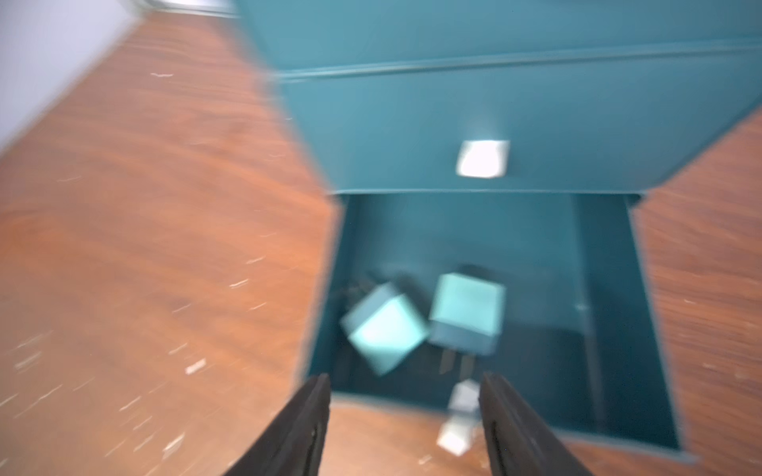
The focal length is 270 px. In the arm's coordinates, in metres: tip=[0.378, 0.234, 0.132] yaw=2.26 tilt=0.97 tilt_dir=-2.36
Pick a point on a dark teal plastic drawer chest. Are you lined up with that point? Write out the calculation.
Dark teal plastic drawer chest: at (609, 86)
Where the gripper would land if lowered vertically: (411, 394)
Gap right in the image ≈ 0.086 m
Gap up in the image ≈ 0.094 m
Image right, in the arm's axes = (cos(yaw), sin(yaw)) = (cos(2.26), sin(2.26)) = (-0.636, 0.772)
Image up, in the arm's axes = (-sin(yaw), cos(yaw)) = (-0.772, -0.636)
Move = gap right · image right + gap up · image up = 0.086 · (-0.636, 0.772) + 0.094 · (-0.772, -0.636) = (-0.127, 0.007) m
New position = tip + move = (0.378, 0.234) + (-0.127, 0.007) = (0.251, 0.241) m
Length of the move = √((-0.127)² + 0.007²) = 0.127 m
Lined up (within 0.02 m)? 0.127 ≥ 0.02, so no
